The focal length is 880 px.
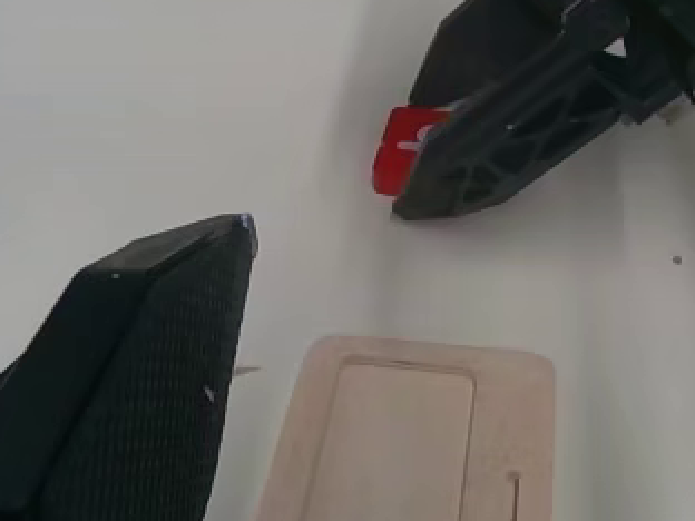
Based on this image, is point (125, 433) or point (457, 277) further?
point (457, 277)

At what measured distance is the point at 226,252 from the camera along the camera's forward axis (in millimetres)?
98

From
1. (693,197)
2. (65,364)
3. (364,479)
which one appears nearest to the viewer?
(65,364)

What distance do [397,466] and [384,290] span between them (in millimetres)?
54

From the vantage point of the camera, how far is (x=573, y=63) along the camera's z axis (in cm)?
19.9

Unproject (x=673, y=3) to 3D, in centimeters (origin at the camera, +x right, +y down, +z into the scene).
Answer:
(7.5, -5.9, 19.1)

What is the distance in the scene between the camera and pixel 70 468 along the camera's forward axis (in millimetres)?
66

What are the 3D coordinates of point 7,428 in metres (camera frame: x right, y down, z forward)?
(-0.023, 0.012, 0.067)

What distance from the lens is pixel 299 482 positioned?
0.211 meters

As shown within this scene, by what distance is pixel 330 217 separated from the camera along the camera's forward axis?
0.267 meters

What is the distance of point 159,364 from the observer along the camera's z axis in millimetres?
79

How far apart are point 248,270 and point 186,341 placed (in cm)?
2.2

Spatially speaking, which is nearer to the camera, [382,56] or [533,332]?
[533,332]

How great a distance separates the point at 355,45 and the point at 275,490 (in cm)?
17.5

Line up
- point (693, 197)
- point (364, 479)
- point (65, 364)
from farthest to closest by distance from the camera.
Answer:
point (693, 197)
point (364, 479)
point (65, 364)

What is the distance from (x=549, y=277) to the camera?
0.244 m

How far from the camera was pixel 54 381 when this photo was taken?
0.229ft

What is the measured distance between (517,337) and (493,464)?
0.126 ft

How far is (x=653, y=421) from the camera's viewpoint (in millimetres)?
212

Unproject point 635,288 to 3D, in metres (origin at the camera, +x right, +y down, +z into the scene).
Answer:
(0.080, 0.008, 0.239)

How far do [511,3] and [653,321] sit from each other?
0.097 m

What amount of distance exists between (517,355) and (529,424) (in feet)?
0.067

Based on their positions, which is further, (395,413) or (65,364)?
(395,413)
